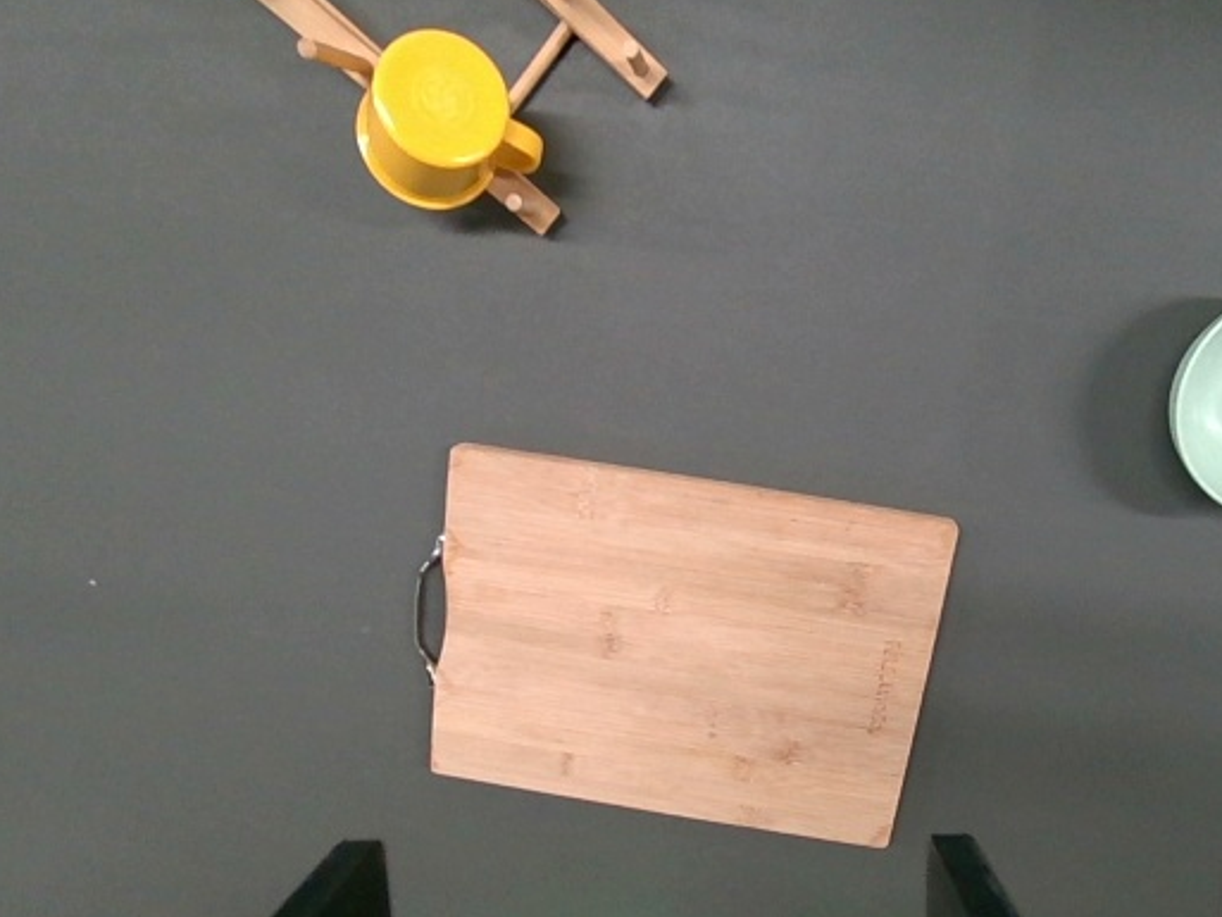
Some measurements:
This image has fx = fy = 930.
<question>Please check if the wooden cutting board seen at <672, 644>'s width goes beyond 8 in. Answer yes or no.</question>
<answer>yes</answer>
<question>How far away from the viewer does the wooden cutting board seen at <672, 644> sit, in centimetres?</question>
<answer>62 cm</answer>
